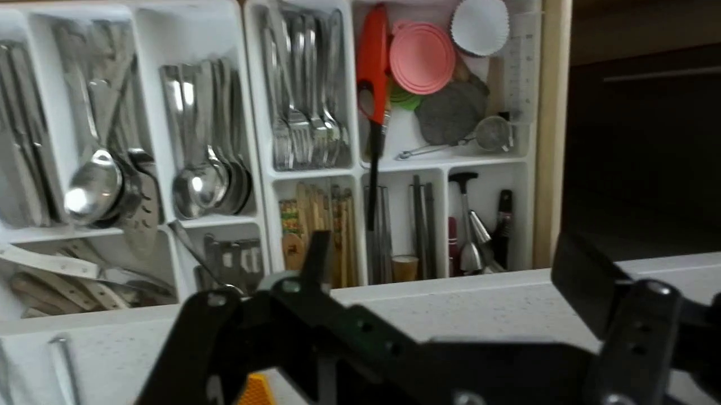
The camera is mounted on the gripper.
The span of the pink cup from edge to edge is 0.09 metres.
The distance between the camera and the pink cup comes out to 0.53 metres.
